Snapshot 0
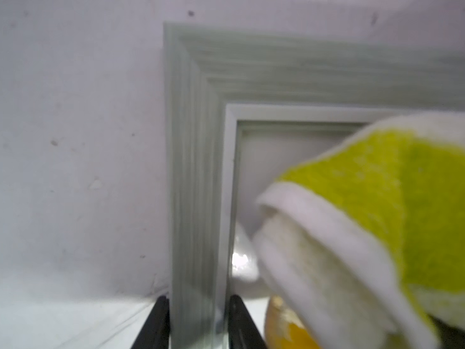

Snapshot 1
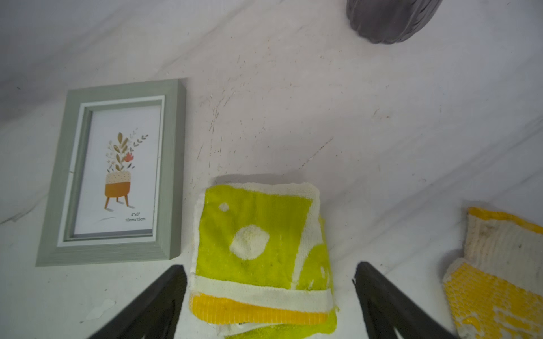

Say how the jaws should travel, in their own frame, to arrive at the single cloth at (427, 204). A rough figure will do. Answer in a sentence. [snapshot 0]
The end effector reaches the single cloth at (427, 204) with its fingertips after moving 6 cm to the right, 6 cm up and 1 cm back.
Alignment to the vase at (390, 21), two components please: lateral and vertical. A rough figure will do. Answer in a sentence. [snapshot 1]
Lining up the fingers on the vase at (390, 21) means moving them 14 cm to the right and 13 cm up.
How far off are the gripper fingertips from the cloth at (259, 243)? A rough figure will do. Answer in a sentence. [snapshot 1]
The distance from the fingertips to the cloth at (259, 243) is 10 cm.
